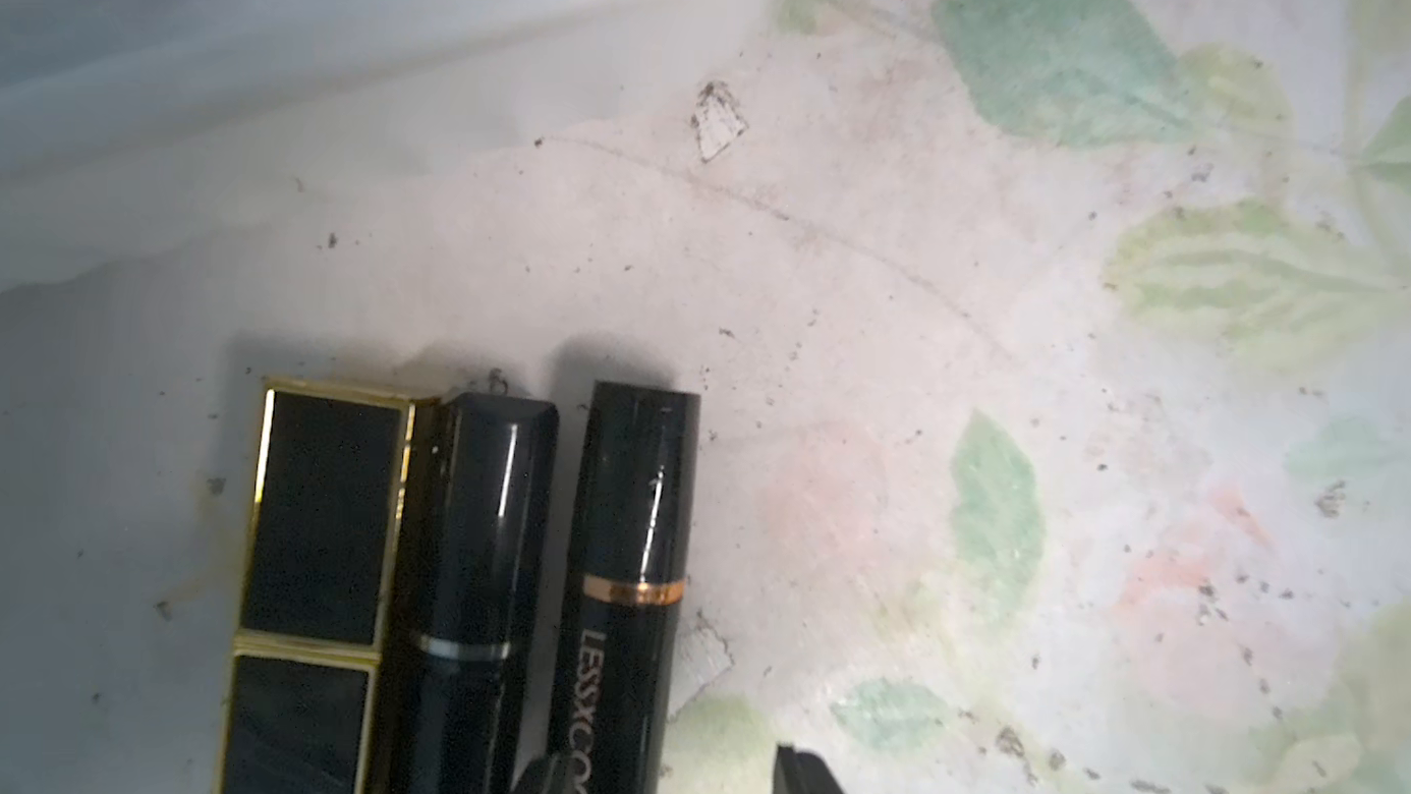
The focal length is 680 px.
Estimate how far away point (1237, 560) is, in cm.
13.1
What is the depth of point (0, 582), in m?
0.119
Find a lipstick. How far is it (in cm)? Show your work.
Position in the image: (643, 426)
Endpoints: (559, 640), (671, 653)
Apparent span = sqrt((671 - 559)**2 + (653 - 640)**2) = 113 px
Actual span ~ 1.8 cm
Distance = focal length * actual span / apparent span = 680 * 1.8 / 113 = 10.8 cm
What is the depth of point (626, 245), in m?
0.123
